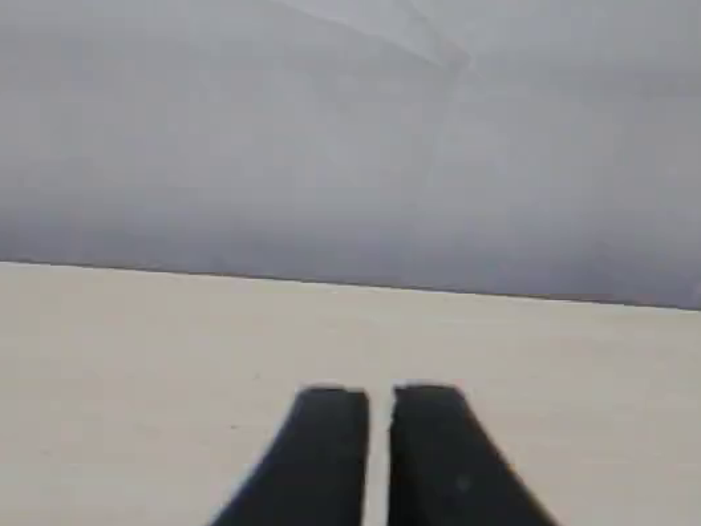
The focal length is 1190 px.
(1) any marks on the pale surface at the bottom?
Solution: It's mostly plain, with a couple of tiny dark specks left of centre.
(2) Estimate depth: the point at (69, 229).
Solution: 75.5 cm
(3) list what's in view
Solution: A pale tabletop-like surface, a greyish-white sheet-like backdrop and two dark gripper fingers.
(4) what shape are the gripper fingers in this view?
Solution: They are wedge-like, narrowing toward blunt, flat tips.
